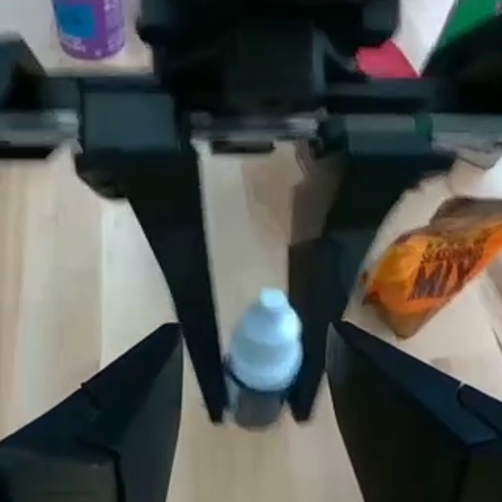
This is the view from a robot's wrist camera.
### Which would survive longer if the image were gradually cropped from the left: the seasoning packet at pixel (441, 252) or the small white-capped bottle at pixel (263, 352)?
the seasoning packet

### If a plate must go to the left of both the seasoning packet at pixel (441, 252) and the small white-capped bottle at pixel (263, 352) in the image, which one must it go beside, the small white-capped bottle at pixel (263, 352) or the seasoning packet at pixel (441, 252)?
the small white-capped bottle

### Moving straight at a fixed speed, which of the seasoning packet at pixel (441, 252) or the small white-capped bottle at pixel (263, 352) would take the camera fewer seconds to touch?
the small white-capped bottle

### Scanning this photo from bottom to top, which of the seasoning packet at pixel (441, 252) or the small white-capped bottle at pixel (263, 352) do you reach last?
the seasoning packet

